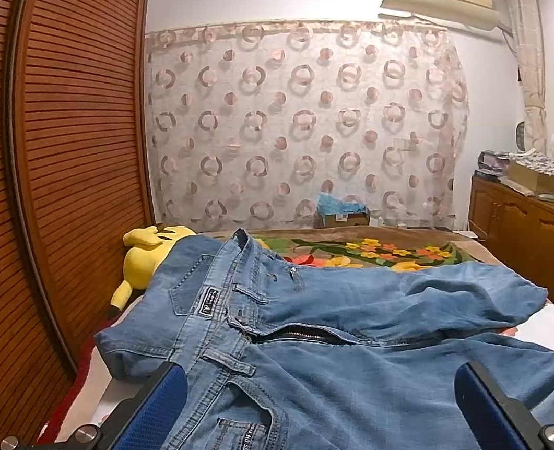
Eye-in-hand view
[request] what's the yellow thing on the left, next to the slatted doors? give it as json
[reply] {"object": "yellow plush toy"}
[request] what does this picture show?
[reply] a pair of blue jeans laid out in a room, seen from a gripper's camera, with a patterned curtain in the background.
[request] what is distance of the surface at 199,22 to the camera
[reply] 6.2 feet
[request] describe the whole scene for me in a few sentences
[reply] a pair of blue jeans is spread out, rumpled, in front of a gripper whose dark fingers show at the bottom corners. behind it there's a floral fabric, a yellow plush toy on the left and a pale curtain with a circle pattern. brown slatted doors line the left side and a wooden cabinet with stuff piled on top stands on the right.
